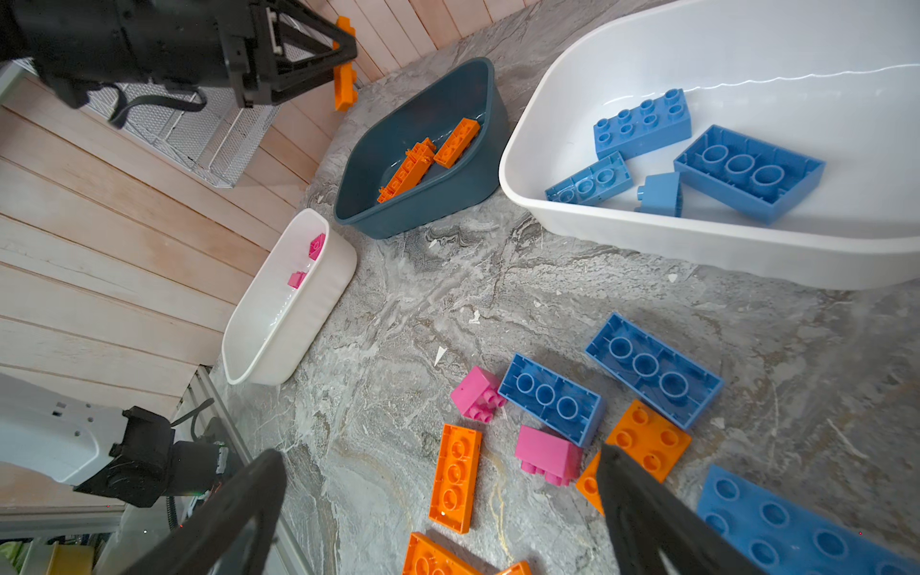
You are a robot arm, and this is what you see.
- Compute the distance from the fingertips to the dark teal tub at (461, 97).
- It measures 419 mm.
- How much lateral travel brings the tool tip in line with the small orange lego at (455, 146)?
- Maybe 28 mm to the right.
- Does the pink lego at (551, 456) lie on the left-hand or right-hand side of the gripper?
- Right, judging by the image.
- how far sideways is the thick orange brick at (458, 460) from the tool tip
- 18 mm to the right, roughly.
- Compute the distance along the gripper's forward axis from the finger tips to the thick orange brick at (458, 460).
- Something like 105 mm.
